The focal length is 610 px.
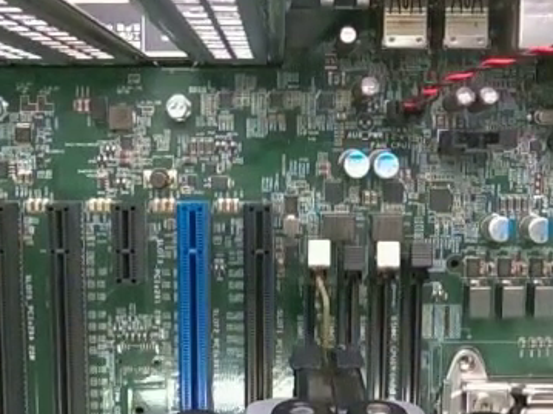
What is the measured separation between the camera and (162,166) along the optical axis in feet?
0.64

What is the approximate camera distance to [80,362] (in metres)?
0.20

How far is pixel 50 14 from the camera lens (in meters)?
0.12

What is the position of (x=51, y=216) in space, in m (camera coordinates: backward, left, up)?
(-0.188, 0.069, -0.003)

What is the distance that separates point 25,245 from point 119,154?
43 millimetres

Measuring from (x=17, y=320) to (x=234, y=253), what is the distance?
7.3 centimetres

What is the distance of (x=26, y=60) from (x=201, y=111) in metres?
0.05

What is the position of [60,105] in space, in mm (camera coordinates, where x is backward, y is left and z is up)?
(-194, 69, 33)

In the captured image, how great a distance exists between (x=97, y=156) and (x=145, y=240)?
3.1 cm

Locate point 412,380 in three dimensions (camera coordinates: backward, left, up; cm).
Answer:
(-19.8, -4.4, -5.6)

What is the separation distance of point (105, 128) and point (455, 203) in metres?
0.12

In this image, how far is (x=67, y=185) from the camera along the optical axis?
7.71 inches

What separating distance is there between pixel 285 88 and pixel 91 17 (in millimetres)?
78

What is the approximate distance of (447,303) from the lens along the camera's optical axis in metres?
0.20

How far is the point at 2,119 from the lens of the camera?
19.4 cm

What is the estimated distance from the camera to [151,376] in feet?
0.66

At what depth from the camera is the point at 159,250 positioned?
0.20m

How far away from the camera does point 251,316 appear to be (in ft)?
0.64
